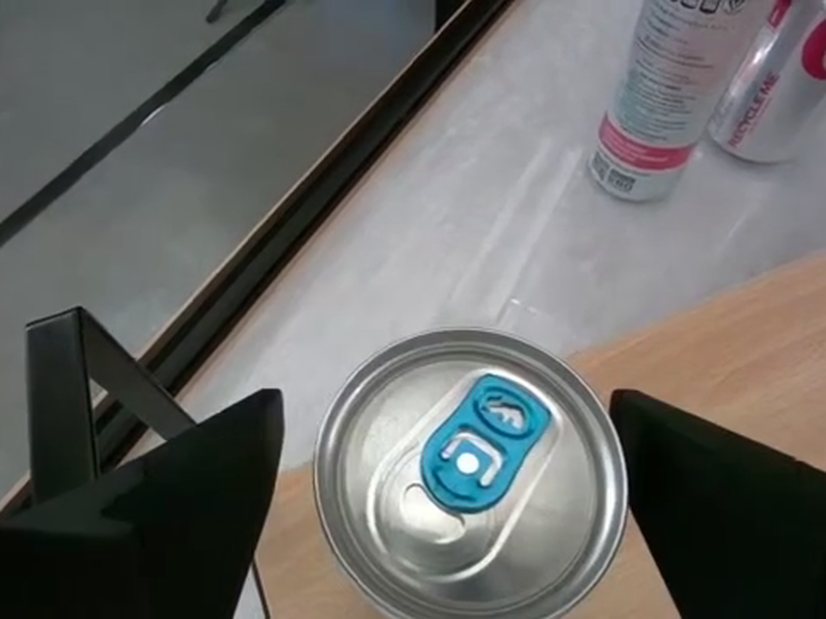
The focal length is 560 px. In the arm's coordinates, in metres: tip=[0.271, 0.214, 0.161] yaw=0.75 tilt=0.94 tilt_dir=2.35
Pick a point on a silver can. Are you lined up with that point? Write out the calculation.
Silver can: at (823, 36)
Spot straight below the gripper: (442, 412)
Gap right in the image ~ 0.218 m
Gap up in the image ~ 0.243 m
Image right, in the arm's axes = (cos(yaw), sin(yaw)) = (cos(0.75), sin(0.75)) = (0.732, 0.682)
Image up, in the arm's axes = (-sin(yaw), cos(yaw)) = (-0.682, 0.732)
Move = gap right * image right + gap up * image up = 0.218 * (0.732, 0.682) + 0.243 * (-0.682, 0.732) = (-0.006, 0.327) m
Target = tip + move = (0.271, 0.214) + (-0.006, 0.327) = (0.265, 0.541) m
Length of the move = sqrt((-0.006)**2 + 0.327**2) = 0.327 m
Lined up (within 0.02 m)? 0.327 >= 0.02, so no
